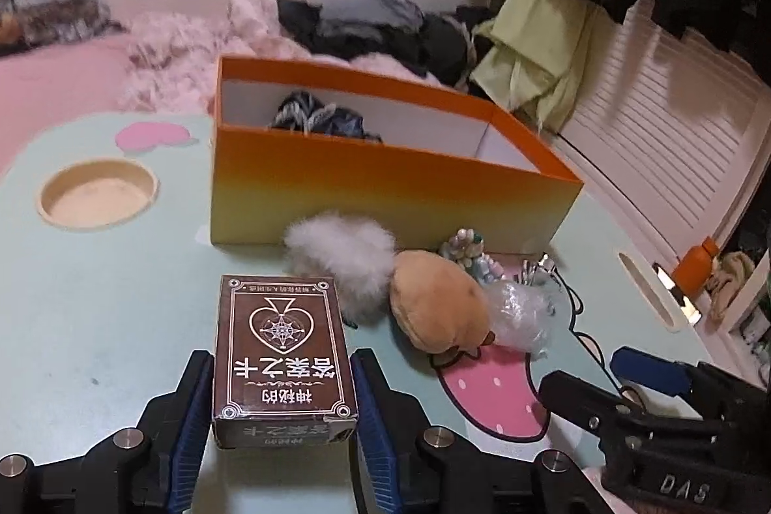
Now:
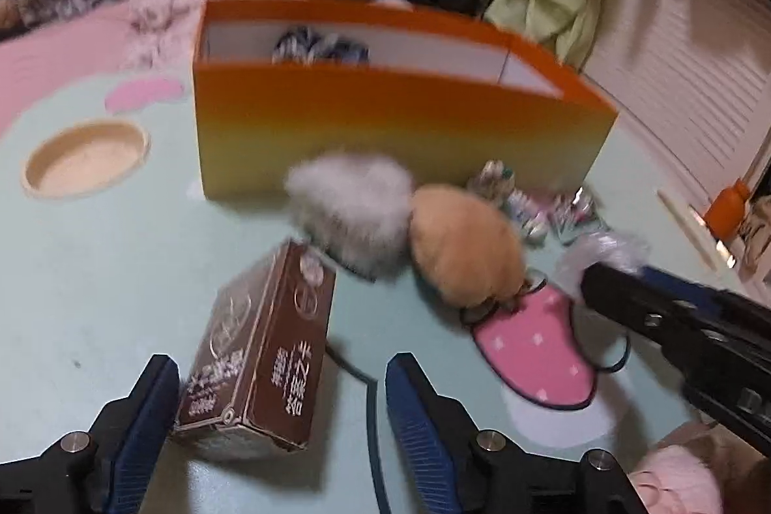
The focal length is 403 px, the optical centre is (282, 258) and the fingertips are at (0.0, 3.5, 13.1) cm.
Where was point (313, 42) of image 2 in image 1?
[314, 109]
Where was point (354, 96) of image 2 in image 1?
[350, 165]
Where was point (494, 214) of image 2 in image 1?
[462, 275]
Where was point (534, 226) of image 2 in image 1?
[499, 286]
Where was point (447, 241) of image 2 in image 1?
[420, 298]
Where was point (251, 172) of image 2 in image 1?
[255, 224]
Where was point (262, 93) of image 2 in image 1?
[273, 156]
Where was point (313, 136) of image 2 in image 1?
[312, 197]
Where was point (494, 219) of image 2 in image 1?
[462, 280]
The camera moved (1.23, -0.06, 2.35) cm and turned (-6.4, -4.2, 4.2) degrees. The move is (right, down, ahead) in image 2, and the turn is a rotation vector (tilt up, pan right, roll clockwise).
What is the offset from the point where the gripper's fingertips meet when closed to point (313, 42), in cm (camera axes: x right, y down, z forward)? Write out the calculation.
In image 1: (314, 109)
Lens distortion: too large to triangulate
Estimated depth ≈ 22.0 cm
Right of the camera ≈ 1.9 cm
Down from the camera ≈ -13.1 cm
From the fingertips = (right, down, depth) - fingertips = (1.9, -13.1, 22.0) - (0.0, 3.5, 13.1) = (1.9, -16.6, 8.9) cm
If I closed now, would that point be between the fingertips? no
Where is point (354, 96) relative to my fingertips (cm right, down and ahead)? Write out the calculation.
In image 1: (350, 165)
Lens distortion: too large to triangulate
Estimated depth ≈ 15.0 cm
Right of the camera ≈ 2.9 cm
Down from the camera ≈ -6.4 cm
From the fingertips = (right, down, depth) - fingertips = (2.9, -6.4, 15.0) - (0.0, 3.5, 13.1) = (2.9, -9.9, 1.9) cm
If I closed now, would that point be between the fingertips? no
